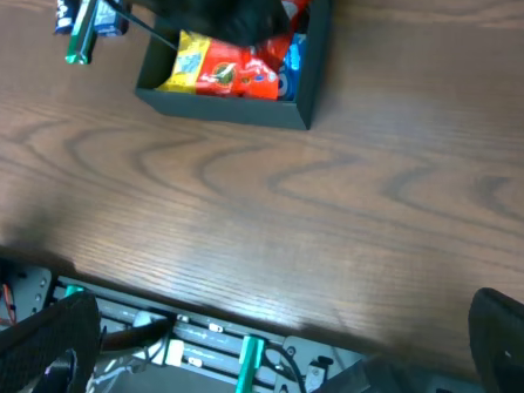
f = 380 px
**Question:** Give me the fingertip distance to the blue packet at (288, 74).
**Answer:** That's about 37.7 cm.

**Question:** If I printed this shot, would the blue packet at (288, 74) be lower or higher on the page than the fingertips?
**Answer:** In the shot, the blue packet at (288, 74) appears higher than the fingertips.

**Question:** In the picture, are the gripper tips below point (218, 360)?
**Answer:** No.

